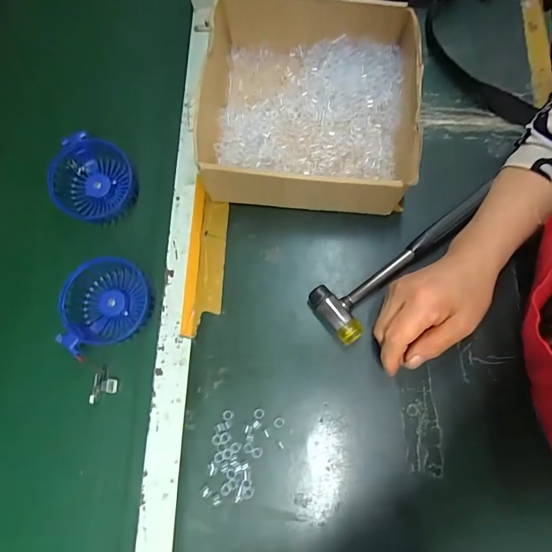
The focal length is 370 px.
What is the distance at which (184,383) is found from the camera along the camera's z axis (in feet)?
1.208

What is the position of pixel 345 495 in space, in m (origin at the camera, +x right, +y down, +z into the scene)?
(0.065, 0.204, 0.325)

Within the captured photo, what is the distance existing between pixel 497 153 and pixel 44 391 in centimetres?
65.2

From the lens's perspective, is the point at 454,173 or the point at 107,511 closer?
the point at 454,173

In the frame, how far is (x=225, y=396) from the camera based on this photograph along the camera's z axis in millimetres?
356

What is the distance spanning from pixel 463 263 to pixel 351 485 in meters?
0.227

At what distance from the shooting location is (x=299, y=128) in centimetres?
41.6

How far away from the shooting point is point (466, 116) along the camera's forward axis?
42.4 cm

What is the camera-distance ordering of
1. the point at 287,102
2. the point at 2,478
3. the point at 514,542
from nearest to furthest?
1. the point at 514,542
2. the point at 287,102
3. the point at 2,478

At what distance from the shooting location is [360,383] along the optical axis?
0.355m

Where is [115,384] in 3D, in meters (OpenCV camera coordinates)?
(-0.165, 0.114, 0.389)

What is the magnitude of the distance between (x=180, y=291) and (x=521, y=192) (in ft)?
1.139

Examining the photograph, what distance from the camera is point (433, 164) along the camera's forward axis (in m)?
0.422

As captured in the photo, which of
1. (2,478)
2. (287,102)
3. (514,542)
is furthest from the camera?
(2,478)

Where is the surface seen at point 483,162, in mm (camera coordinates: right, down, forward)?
(236, -127, 413)

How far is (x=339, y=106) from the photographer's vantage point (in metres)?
0.414

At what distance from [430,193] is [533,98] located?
0.535 feet

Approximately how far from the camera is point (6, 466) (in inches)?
19.01

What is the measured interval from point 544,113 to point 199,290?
14.93 inches

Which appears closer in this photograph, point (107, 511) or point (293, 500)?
point (293, 500)

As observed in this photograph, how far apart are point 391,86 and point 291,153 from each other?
13.1cm

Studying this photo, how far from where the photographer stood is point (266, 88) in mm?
432

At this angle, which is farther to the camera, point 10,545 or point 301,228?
point 10,545
